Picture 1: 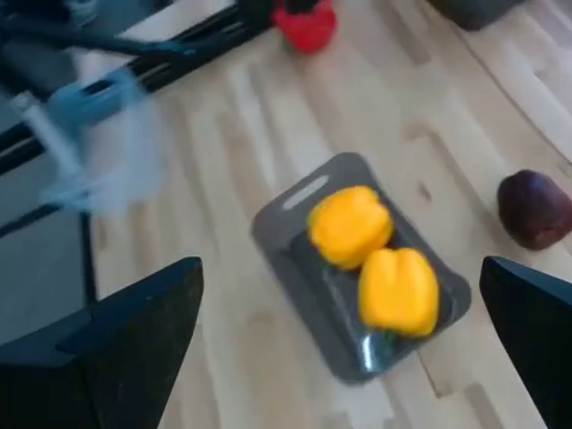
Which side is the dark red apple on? right
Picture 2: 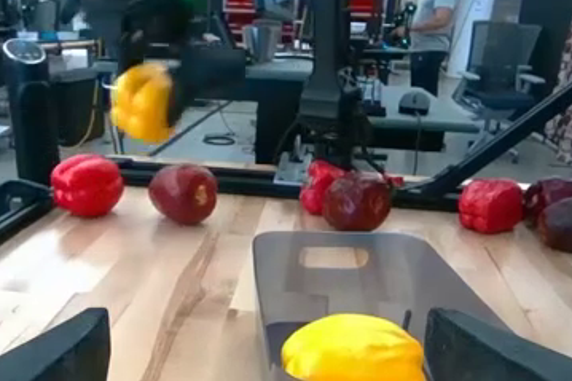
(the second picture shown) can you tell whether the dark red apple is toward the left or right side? left
